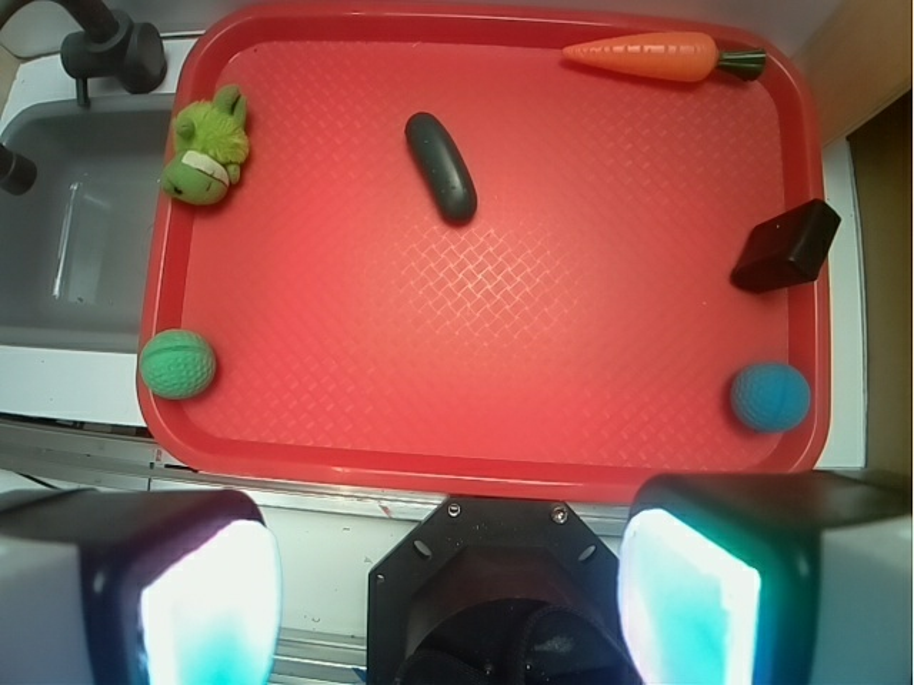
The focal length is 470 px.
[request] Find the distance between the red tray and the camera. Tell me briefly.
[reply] I'd estimate 288 mm.
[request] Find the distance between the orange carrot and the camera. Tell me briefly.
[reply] I'd estimate 287 mm.
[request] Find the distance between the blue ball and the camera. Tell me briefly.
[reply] I'd estimate 249 mm.
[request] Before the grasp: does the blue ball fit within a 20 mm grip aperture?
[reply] No.
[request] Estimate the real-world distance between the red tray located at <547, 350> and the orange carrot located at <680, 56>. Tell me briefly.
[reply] Roughly 209 mm.
